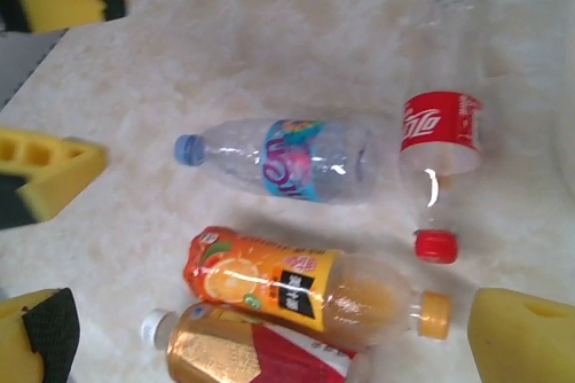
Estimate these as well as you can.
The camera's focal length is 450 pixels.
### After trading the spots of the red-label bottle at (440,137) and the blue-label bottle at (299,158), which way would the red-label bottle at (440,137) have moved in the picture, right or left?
left

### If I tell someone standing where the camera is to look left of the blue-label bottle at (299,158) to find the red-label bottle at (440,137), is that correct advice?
no

